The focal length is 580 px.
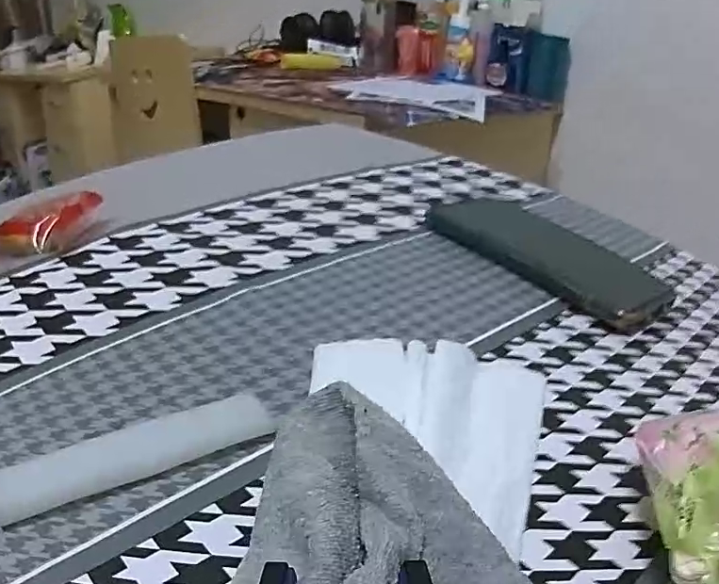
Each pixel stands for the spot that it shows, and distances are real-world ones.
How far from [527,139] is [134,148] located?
845 mm

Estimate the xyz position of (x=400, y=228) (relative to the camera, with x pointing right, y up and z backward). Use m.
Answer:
(0.028, 0.043, -0.391)

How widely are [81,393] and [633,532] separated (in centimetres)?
22.4

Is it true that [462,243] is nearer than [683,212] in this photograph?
Yes

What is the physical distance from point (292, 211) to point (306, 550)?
320 mm

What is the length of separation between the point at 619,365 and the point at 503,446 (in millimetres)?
104

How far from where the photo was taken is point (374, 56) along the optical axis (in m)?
1.212

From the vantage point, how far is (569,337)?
0.285m

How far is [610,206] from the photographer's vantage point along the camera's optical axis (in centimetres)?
111.3

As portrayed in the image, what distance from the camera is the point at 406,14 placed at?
3.914ft

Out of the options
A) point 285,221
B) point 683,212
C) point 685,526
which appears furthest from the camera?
point 683,212

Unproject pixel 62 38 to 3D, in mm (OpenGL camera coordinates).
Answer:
(-1431, 1365, -2457)

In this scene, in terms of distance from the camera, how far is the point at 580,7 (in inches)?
40.14

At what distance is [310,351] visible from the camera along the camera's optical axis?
257 mm

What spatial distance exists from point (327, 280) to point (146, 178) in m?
0.250

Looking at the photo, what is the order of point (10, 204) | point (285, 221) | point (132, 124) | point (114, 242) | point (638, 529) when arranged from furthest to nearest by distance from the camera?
point (132, 124)
point (10, 204)
point (285, 221)
point (114, 242)
point (638, 529)

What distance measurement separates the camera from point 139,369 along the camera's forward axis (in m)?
0.240

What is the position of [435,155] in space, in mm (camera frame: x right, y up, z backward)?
(76, 140, -574)

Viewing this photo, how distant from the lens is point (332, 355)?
0.798 ft

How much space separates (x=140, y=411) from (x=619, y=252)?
344mm

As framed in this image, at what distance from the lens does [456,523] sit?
13.1 cm

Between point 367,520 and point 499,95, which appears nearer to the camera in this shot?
point 367,520

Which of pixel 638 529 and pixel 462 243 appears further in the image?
pixel 462 243
